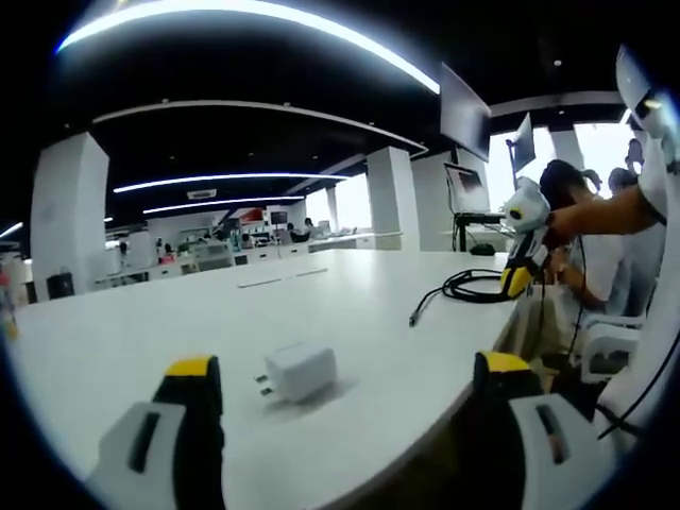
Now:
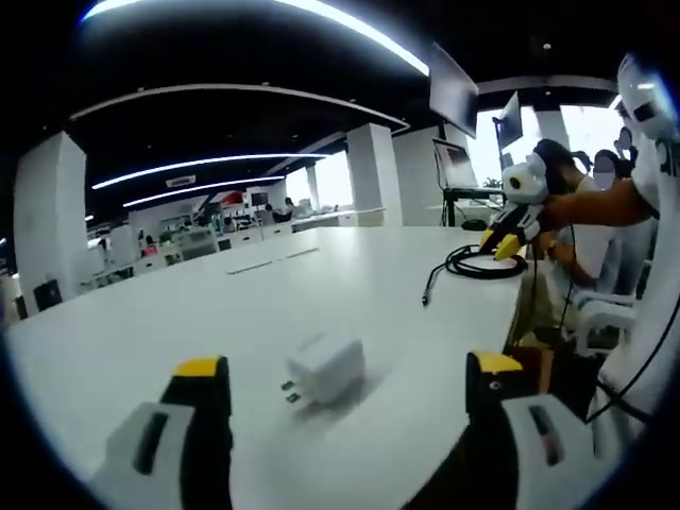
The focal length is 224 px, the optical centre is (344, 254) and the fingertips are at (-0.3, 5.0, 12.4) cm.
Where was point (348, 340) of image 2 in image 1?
[322, 347]
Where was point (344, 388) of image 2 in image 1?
[315, 389]
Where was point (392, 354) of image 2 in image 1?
[369, 366]
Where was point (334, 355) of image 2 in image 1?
[306, 358]
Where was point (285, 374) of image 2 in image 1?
[264, 370]
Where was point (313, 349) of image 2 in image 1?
[290, 351]
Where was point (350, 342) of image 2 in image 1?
[322, 349]
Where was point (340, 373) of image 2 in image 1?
[311, 375]
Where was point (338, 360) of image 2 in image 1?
[309, 363]
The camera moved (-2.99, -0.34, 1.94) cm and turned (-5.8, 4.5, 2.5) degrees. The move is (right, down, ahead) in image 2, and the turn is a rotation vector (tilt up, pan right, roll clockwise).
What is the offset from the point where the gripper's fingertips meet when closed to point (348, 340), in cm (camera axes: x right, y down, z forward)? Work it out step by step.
Match in image 1: (322, 347)
Lens distortion: small
With the camera's turn undone = (322, 347) rotated by (5.8, -4.5, -2.5) degrees = (309, 323)
Parallax in x = 309 - 348 = -39 px
Pixels from centre = 309 - 344 = -35 px
Depth = (focal length × move right - pixels from centre × move ahead) / parallax = (224 × (-2.99) - (-35) × 1.94) / (-39) = (-669.76 - (-67.9)) / (-39) = -601.86 / (-39) = 15.4 cm
Right of the camera ≈ 0.3 cm
Down from the camera ≈ 6.2 cm
Offset = (right, down, depth) - fingertips = (0.3, 6.2, 15.4) - (-0.3, 5.0, 12.4) = (0.6, 1.2, 3.0) cm
Between the fingers? no
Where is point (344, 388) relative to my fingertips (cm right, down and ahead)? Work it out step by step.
Match in image 1: (315, 389)
Lens distortion: too large to triangulate
Estimated depth ≈ 13.6 cm
Right of the camera ≈ 0.0 cm
Down from the camera ≈ 9.3 cm
Offset = (right, down, depth) - fingertips = (0.0, 9.3, 13.6) - (-0.3, 5.0, 12.4) = (0.3, 4.3, 1.2) cm
Between the fingers? no
